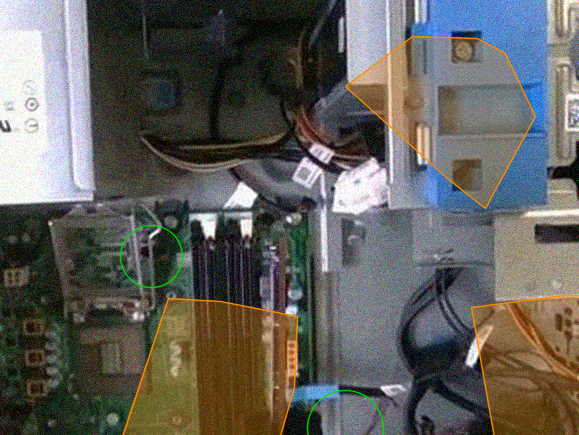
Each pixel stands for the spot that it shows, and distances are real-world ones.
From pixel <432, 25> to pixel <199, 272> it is 20.0 cm.
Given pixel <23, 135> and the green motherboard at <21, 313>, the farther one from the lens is the green motherboard at <21, 313>.
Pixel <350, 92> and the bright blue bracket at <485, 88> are 4.8 cm apart.
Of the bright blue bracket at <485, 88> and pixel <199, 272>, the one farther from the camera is pixel <199, 272>.
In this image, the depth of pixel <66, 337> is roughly 36.4 cm.
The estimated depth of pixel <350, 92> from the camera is 24.6 cm.
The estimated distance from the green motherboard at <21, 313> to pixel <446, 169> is 26.4 cm.
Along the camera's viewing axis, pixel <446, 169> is 22.3 cm out.
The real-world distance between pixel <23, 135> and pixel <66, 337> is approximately 18.0 cm.
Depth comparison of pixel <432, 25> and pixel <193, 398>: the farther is pixel <193, 398>.
